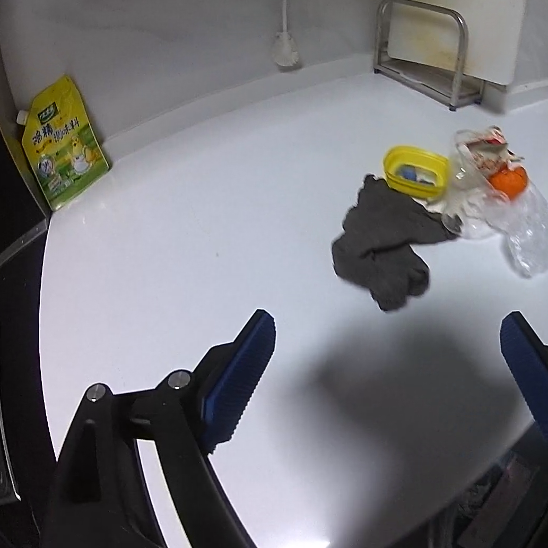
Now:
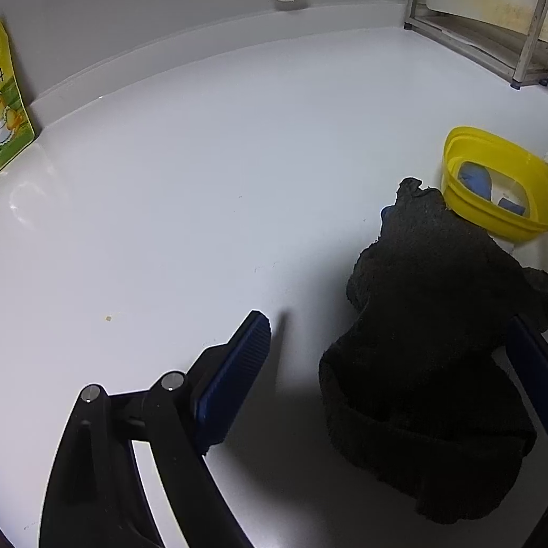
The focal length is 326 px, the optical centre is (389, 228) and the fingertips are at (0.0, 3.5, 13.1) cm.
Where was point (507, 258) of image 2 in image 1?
[420, 206]
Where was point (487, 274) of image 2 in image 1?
[408, 212]
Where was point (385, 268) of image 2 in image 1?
[358, 213]
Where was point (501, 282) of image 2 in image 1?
[411, 214]
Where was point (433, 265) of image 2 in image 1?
[380, 210]
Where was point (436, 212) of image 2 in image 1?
[382, 188]
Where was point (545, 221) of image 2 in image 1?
[442, 186]
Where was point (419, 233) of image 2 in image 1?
[373, 197]
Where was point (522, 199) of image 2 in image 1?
[433, 179]
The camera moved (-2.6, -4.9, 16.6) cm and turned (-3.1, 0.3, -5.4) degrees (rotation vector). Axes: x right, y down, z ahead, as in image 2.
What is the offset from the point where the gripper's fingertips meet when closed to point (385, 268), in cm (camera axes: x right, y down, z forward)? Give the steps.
Match in image 1: (358, 213)
Lens distortion: small
Corrected for the turn = (358, 213) rotated by (3.1, -0.3, 5.4) degrees = (359, 192)
Shift in y = 192 - 268 = -76 px
Pixels from centre = 192 - 228 = -36 px
Depth = (focal length * move down - pixels from centre * move ahead) / shift = (326 * (-4.9) - (-36) * 16.6) / (-76) = (-1597.4 - (-597.6)) / (-76) = -999.8 / (-76) = 13.2 cm
Right of the camera = (x - centre x) * depth / focal length = (385 - 389) * 13.2 / 326 = -0.2 cm
Down from the camera = (y - centre y) * depth / focal length = (268 - 228) * 13.2 / 326 = 1.6 cm
From the fingertips = (right, down, depth) - fingertips = (-0.2, 1.6, 13.2) - (0.0, 3.5, 13.1) = (-0.2, -1.9, 0.1) cm
Is that point where the fingertips would close? maybe
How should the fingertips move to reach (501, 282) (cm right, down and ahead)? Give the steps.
Match in image 1: (411, 214)
Lens distortion: small
Corrected for the turn = (411, 214) rotated by (3.1, -0.3, 5.4) degrees = (411, 198)
Shift in x = 411 - 501 = -90 px
Pixels from centre = 411 - 389 = 22 px
Depth = (focal length * move right - pixels from centre * move ahead) / shift = (326 * (-2.6) - 22 * 16.6) / (-90) = (-847.6 - 365.2) / (-90) = -1212.8 / (-90) = 13.5 cm
Right of the camera: about 4.9 cm
Down from the camera: about 2.3 cm
From the fingertips = (right, down, depth) - fingertips = (4.9, 2.3, 13.5) - (0.0, 3.5, 13.1) = (4.9, -1.2, 0.4) cm
Is that point where the fingertips would close? maybe
